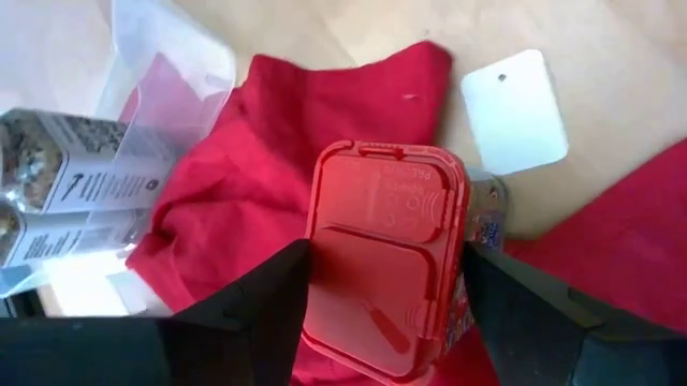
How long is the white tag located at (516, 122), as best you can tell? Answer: 0.050 m
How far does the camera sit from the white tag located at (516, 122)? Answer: 0.157 m
